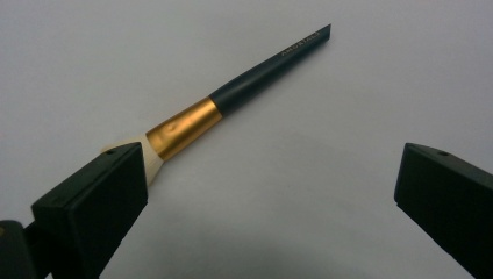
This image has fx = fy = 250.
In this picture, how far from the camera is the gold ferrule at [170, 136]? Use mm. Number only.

154

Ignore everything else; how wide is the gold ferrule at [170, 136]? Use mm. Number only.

19

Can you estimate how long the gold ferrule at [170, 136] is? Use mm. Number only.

46

